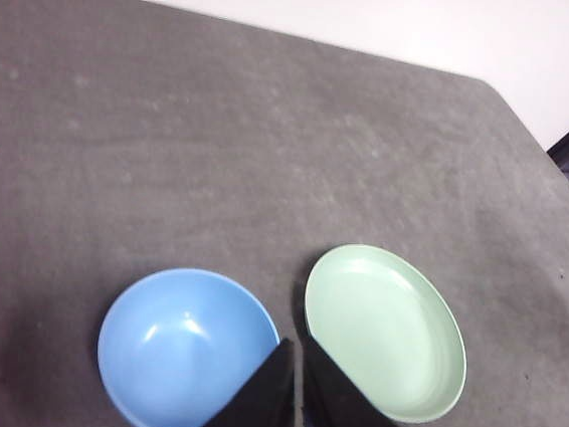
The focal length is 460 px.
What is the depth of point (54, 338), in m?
0.352
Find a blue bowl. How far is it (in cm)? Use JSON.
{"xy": [185, 336], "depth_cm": 39.4}
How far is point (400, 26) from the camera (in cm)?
89.5
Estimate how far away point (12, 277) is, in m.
0.362
